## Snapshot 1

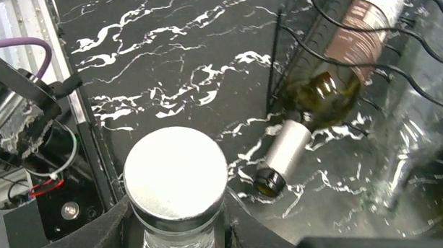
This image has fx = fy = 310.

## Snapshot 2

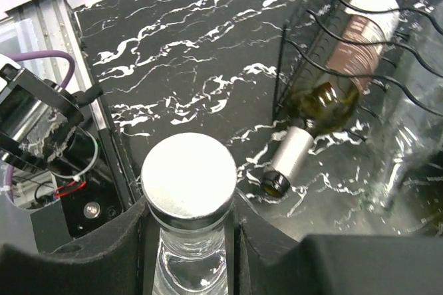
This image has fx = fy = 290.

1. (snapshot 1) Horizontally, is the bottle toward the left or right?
right
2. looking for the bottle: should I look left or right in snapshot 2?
right
